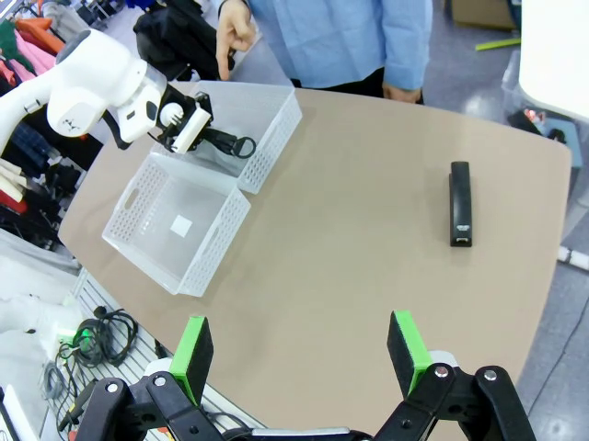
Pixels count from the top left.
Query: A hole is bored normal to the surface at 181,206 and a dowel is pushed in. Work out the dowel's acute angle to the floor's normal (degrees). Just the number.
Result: 1
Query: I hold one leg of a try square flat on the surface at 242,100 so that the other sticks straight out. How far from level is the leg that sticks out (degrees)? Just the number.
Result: 12
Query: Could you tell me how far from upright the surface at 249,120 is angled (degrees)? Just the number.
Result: 89
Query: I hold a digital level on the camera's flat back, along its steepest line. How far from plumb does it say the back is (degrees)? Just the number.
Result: 57
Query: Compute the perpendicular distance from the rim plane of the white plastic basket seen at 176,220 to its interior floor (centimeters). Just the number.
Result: 7.1
